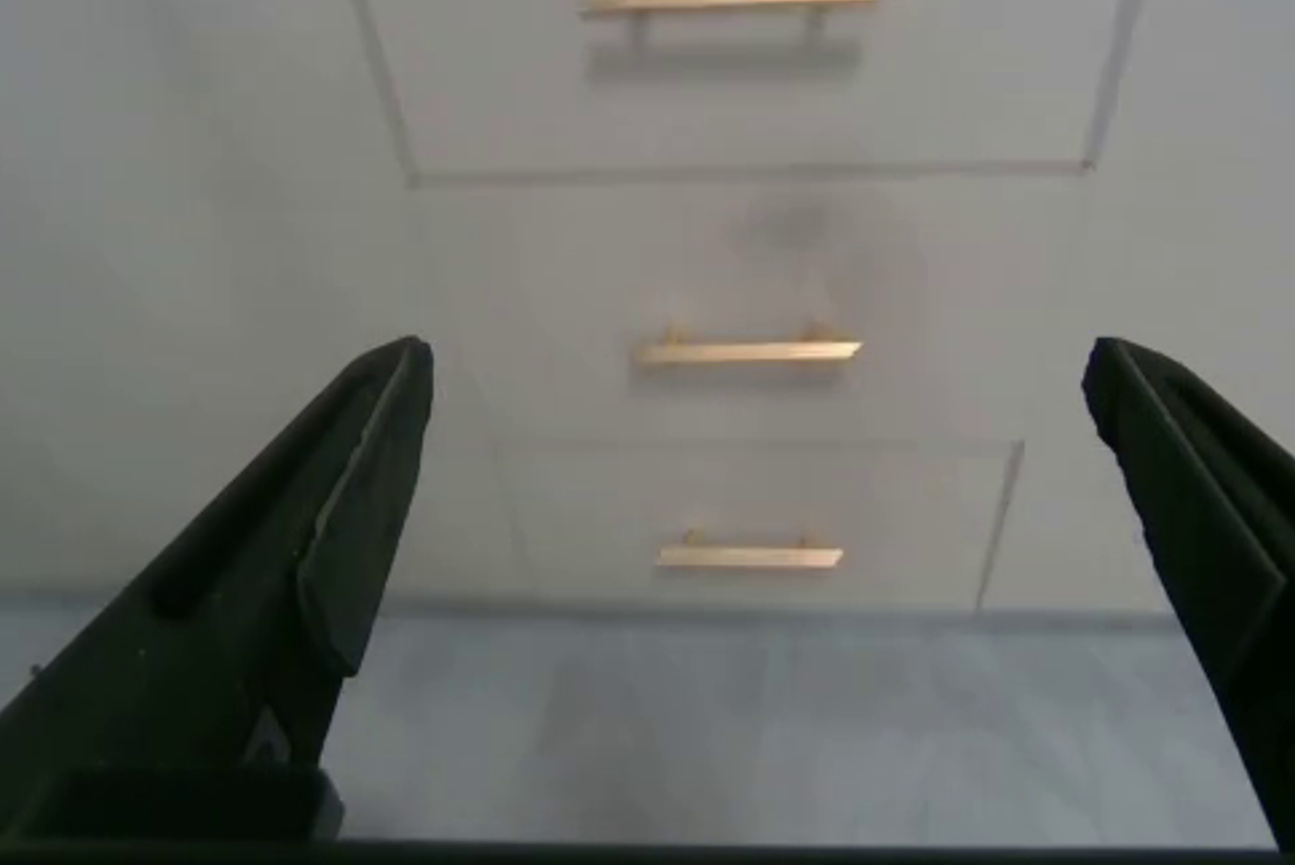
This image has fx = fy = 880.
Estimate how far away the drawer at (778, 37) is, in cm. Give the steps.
Physical size: about 37.7 cm
Edges: (381, 37), (1109, 37)
Apparent size = 1109 - 381 = 728 px
Depth = focal length * physical size / apparent size = 880 * 37.7 / 728 = 45.6 cm
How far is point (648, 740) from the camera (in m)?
0.806
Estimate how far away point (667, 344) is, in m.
0.588
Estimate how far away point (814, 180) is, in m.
0.500
